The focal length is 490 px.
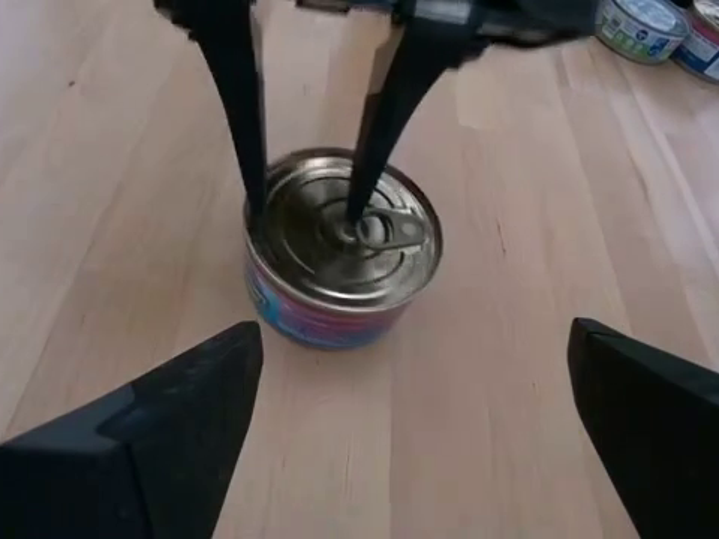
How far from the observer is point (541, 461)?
0.216m

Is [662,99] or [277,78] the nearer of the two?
[277,78]

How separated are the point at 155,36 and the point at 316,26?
117 mm

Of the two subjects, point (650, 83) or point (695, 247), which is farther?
point (650, 83)

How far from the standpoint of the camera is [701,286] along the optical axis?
310 mm

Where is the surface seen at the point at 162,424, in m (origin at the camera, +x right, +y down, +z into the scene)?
(-0.028, 0.022, 0.068)

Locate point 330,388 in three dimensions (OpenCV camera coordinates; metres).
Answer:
(-0.013, 0.051, 0.210)

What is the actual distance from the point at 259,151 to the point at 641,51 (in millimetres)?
450

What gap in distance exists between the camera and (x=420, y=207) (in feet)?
0.681

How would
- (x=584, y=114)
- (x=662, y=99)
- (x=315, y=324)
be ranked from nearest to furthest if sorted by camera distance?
(x=315, y=324) < (x=584, y=114) < (x=662, y=99)

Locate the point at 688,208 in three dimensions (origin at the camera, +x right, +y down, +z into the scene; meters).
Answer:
(0.242, -0.045, 0.355)

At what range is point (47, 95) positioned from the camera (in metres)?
0.259

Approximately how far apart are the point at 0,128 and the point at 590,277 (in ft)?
1.078

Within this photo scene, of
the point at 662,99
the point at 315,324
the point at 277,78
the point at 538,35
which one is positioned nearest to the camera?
the point at 538,35

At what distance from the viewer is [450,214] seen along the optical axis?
28.7 centimetres

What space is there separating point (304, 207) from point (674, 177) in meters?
0.323

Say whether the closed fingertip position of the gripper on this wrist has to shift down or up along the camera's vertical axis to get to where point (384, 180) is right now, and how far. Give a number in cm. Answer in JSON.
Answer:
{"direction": "up", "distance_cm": 5.6}

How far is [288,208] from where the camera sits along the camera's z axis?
193 mm

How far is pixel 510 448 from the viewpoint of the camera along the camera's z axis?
8.48 inches

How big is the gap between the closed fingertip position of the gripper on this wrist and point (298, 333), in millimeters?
102

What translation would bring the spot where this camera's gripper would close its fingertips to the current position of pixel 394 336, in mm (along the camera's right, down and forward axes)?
(6, 13, 123)

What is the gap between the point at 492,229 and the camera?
28.9 cm

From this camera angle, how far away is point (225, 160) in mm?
265

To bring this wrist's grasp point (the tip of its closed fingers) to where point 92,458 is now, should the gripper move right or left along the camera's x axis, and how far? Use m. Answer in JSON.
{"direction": "left", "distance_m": 0.041}

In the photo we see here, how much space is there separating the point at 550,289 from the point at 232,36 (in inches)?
8.26

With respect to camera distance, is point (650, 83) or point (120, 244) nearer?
point (120, 244)

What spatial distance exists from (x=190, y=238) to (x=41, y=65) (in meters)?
0.145
